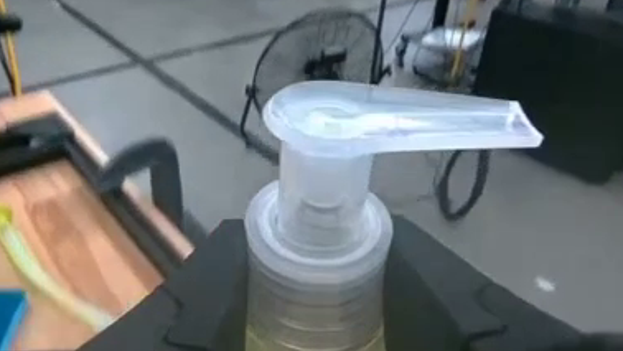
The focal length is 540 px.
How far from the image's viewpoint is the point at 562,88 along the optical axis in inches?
82.11

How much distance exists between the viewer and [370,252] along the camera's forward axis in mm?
92

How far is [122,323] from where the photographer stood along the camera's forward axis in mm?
63

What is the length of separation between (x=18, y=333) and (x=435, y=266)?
1.304 feet

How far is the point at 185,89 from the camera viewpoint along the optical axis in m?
2.643

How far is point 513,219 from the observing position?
6.384 ft

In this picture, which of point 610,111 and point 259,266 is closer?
point 259,266

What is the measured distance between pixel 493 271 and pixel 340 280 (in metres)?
1.748

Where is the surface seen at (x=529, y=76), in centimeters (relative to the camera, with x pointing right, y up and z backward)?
(83.9, 38.6, -214.4)

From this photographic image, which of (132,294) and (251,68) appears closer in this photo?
(132,294)

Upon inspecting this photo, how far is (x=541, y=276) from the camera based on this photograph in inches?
68.15

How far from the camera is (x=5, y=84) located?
2542mm

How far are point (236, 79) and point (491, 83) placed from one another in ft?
4.108

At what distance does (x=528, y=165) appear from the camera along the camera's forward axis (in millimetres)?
2247

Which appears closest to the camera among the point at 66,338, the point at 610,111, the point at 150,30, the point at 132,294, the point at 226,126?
the point at 66,338

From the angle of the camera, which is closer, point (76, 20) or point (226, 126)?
point (226, 126)

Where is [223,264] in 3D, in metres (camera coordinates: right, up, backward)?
(-0.014, -0.013, -0.081)

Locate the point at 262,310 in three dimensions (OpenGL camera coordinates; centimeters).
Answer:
(-0.9, -2.4, -9.4)

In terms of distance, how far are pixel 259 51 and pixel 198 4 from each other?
3.257 feet

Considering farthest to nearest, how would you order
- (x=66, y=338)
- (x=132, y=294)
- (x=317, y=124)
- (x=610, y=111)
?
(x=610, y=111) → (x=132, y=294) → (x=66, y=338) → (x=317, y=124)

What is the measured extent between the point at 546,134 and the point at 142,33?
2.368 m

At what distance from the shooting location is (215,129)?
2337 mm

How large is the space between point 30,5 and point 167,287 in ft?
13.888
